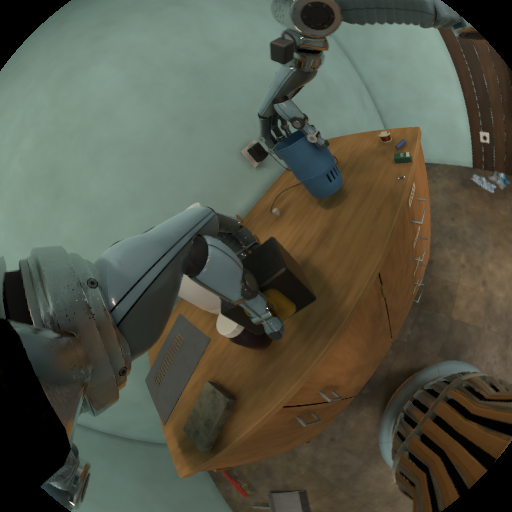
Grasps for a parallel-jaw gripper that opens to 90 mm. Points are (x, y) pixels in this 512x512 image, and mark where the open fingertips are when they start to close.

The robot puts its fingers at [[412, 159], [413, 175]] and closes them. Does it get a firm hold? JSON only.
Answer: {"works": false, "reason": "finger_hits_object"}

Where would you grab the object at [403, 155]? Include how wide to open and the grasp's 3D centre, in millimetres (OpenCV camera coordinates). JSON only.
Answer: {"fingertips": [[391, 159], [417, 159]], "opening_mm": 75, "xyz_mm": [364, -237, 326]}

